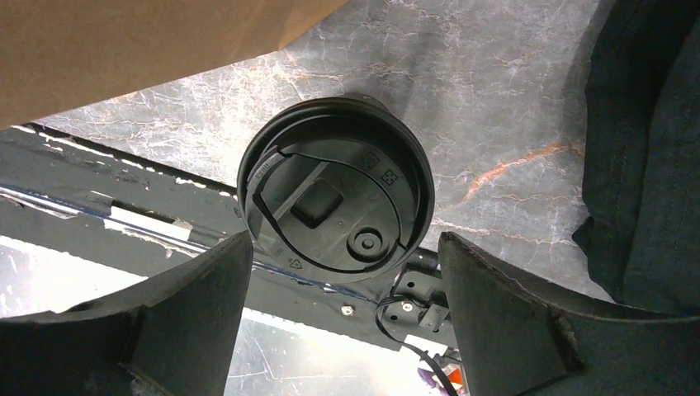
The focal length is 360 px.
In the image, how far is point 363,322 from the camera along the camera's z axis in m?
0.331

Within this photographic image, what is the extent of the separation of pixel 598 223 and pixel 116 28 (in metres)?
0.281

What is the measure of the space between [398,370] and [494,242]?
17.0 cm

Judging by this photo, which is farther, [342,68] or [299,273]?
[342,68]

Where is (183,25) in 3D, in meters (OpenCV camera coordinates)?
(-0.051, -0.054, 0.110)

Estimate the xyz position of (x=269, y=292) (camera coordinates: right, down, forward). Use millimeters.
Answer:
(-72, 85, 325)

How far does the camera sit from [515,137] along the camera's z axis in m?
0.249

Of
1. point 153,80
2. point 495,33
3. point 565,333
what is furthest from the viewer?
point 495,33

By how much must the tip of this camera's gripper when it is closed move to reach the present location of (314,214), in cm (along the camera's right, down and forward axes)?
(-1.2, -1.1, 0.0)

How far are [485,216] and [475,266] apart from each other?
0.186m

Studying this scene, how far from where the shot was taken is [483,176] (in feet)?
0.864

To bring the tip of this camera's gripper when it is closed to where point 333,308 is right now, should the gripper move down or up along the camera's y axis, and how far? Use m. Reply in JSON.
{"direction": "down", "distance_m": 0.083}

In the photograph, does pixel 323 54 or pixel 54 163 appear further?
pixel 54 163

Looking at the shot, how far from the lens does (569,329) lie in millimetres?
61

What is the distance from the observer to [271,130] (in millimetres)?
151

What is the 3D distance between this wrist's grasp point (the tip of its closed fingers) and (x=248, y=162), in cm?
5.5

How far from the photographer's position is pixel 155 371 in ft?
0.245

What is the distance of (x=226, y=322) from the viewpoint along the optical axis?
0.381ft

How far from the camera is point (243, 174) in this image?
0.161 m

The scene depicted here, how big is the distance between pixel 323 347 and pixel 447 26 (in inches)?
11.76

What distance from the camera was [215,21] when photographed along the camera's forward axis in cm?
12.8

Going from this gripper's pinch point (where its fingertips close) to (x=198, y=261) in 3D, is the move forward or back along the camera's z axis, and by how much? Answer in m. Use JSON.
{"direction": "back", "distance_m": 0.042}

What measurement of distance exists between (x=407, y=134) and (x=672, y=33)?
175mm

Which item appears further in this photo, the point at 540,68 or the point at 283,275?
the point at 283,275

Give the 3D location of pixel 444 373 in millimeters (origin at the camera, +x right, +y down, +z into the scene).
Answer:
(94, 171, 348)

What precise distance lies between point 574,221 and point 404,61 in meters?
0.179

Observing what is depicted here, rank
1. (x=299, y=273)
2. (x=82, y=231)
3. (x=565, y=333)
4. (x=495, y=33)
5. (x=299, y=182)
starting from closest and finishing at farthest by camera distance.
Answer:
1. (x=565, y=333)
2. (x=299, y=182)
3. (x=299, y=273)
4. (x=495, y=33)
5. (x=82, y=231)
